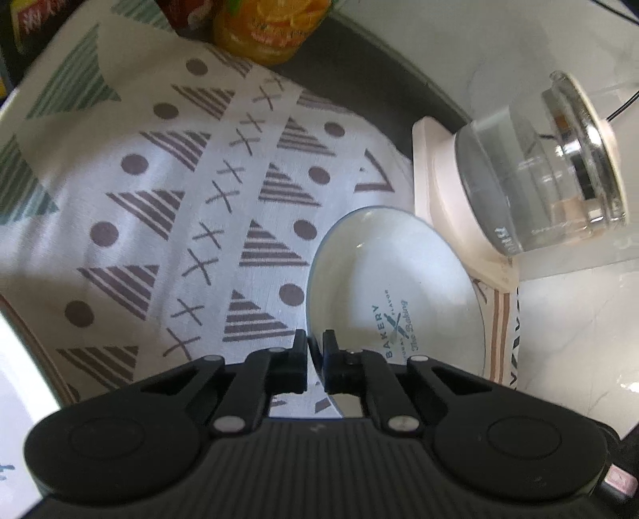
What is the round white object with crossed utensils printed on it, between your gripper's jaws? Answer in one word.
Dish
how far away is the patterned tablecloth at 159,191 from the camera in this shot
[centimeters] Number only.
15
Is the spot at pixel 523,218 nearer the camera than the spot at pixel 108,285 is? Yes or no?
no
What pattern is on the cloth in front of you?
It has striped triangles, dots and rows of small crosses on a pale background.
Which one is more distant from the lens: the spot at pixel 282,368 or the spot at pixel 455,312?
spot at pixel 455,312
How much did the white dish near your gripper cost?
Can't tell from the photo.
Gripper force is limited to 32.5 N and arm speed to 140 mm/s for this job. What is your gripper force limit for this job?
My gripper force limit is 32.5 N.
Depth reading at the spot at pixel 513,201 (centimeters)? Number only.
20
